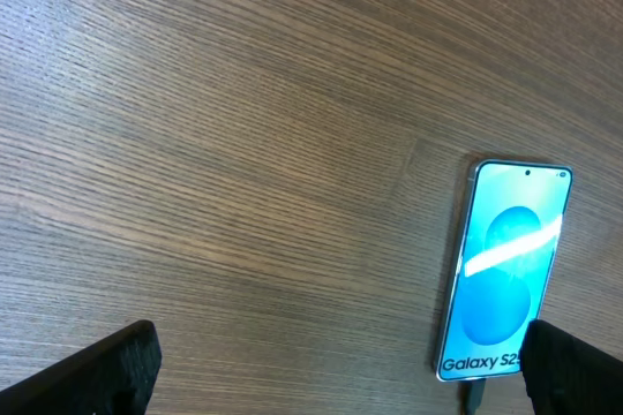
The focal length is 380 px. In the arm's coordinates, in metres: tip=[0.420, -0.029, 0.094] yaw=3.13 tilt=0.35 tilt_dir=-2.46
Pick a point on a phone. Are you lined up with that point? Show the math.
Phone: at (518, 200)
Spot straight below the gripper: (286, 226)
Gap right in the image ≈ 0.138 m
Gap up in the image ≈ 0.010 m
Image right, in the arm's axes = (cos(yaw), sin(yaw)) = (cos(3.13), sin(3.13)) = (-1.000, 0.012)
Image up, in the arm's axes = (-sin(yaw), cos(yaw)) = (-0.012, -1.000)
Move = gap right × image right + gap up × image up = 0.138 × (-1.000, 0.012) + 0.010 × (-0.012, -1.000) = (-0.138, -0.008) m
Goal = tip + move = (0.420, -0.029) + (-0.138, -0.008) = (0.282, -0.037) m
Distance to move = √((-0.138)² + (-0.008)²) = 0.138 m
Lined up (within 0.02 m)? 0.138 ≥ 0.02, so no
